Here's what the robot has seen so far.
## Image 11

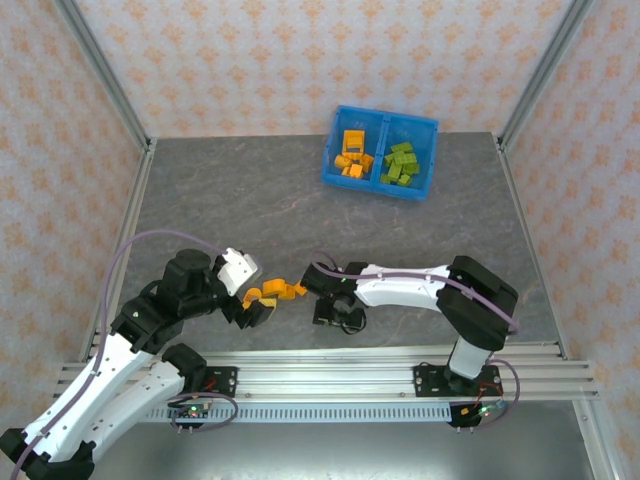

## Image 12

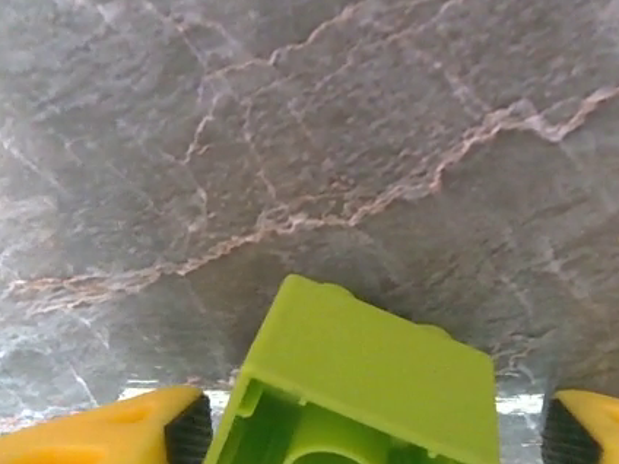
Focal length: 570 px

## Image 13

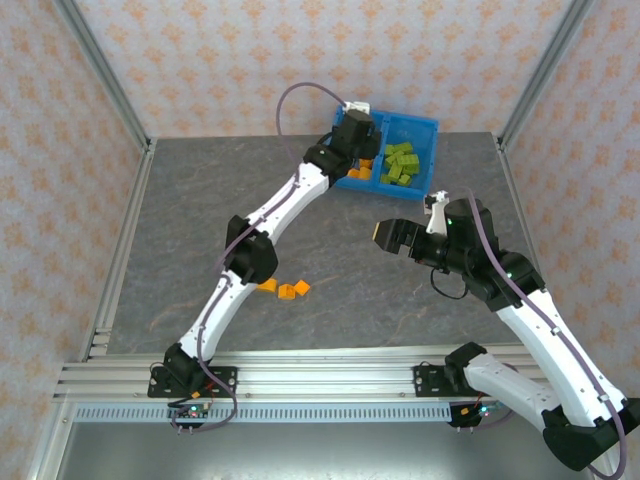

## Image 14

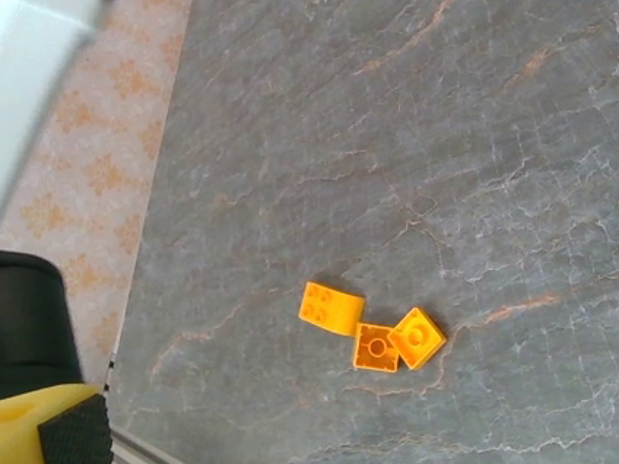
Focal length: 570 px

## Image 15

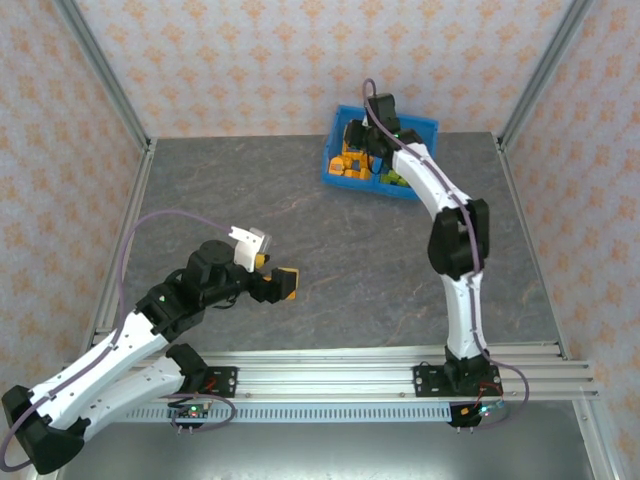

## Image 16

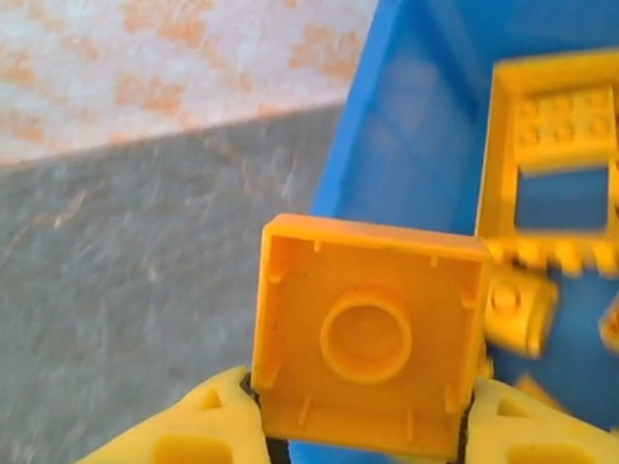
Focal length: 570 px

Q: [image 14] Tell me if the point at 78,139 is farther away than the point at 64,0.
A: Yes.
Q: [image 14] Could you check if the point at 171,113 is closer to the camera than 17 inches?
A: No.
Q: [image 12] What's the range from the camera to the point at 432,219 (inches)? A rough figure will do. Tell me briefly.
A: The depth is 3 inches.
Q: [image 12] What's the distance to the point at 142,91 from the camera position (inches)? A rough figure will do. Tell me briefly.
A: 3 inches.
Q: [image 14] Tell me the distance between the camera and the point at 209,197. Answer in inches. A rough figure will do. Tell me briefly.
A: Close to 27 inches.
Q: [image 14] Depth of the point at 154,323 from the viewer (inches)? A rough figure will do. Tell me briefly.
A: 28 inches.
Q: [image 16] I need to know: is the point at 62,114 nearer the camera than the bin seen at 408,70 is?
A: No.
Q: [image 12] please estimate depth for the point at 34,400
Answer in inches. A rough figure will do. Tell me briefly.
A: Roughly 5 inches from the viewpoint.
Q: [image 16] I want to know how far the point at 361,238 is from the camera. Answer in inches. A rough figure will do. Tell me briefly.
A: Around 3 inches.
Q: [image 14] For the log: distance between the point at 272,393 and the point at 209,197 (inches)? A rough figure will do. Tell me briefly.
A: That's roughly 10 inches.
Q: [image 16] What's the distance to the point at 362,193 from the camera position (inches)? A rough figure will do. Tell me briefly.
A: Approximately 9 inches.
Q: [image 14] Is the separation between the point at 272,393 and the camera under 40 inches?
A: Yes.
